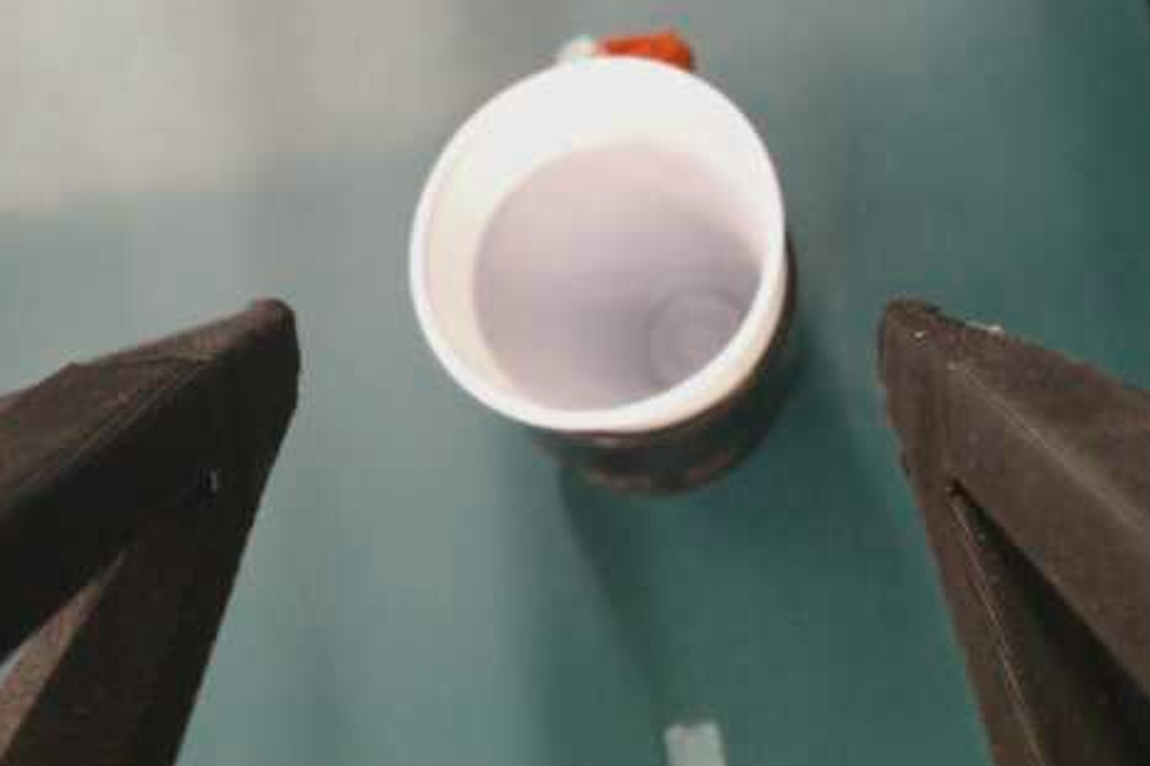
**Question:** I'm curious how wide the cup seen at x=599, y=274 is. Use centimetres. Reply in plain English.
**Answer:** Side to side, the width of the cup seen at x=599, y=274 is about 7.6 centimetres.

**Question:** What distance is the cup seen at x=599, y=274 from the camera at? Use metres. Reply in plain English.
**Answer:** From the lens, the cup seen at x=599, y=274 is about 0.368 metres away.

